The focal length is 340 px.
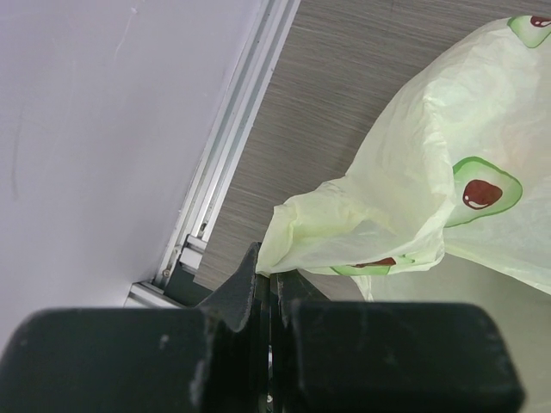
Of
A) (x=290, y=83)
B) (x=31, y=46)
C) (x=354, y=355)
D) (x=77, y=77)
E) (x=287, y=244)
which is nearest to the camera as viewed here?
(x=354, y=355)

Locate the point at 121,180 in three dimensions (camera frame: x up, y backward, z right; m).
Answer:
(0.030, -0.365, -0.167)

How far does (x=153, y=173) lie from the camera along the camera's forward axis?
16.20 inches

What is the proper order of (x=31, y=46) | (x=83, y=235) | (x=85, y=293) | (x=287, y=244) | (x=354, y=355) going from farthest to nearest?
(x=85, y=293), (x=83, y=235), (x=31, y=46), (x=287, y=244), (x=354, y=355)

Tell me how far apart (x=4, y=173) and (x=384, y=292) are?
0.363 m

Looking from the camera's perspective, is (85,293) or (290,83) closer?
(85,293)

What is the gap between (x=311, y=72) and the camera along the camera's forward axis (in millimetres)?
430

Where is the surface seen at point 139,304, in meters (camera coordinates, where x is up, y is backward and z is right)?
(-0.130, -0.457, -0.186)

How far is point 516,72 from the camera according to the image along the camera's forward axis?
250 mm

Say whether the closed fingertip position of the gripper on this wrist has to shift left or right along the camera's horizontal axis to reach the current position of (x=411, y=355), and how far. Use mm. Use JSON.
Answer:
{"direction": "right", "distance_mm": 16}

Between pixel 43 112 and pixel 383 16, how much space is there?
0.387 metres

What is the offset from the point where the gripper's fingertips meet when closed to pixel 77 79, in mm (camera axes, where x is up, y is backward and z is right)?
(123, -122, -157)

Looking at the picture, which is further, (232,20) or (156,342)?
(232,20)

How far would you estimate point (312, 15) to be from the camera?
0.435 meters

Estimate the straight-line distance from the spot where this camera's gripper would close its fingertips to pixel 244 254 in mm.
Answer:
289

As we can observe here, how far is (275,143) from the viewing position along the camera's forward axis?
43.4 centimetres

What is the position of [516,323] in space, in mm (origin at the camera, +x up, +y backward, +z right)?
(-123, -358, 258)

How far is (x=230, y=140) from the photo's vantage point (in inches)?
18.28

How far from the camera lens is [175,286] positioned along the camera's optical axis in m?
0.467

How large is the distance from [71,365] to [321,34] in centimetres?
47.1

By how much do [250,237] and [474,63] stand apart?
0.296 meters

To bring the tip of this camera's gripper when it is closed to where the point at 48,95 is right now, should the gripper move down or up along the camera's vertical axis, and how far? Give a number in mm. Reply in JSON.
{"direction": "up", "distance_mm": 104}

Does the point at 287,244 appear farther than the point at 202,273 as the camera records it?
No

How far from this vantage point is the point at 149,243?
1.505 ft

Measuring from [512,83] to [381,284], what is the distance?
0.225 meters

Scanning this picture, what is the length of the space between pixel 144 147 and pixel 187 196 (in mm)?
127

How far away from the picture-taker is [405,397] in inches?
1.15
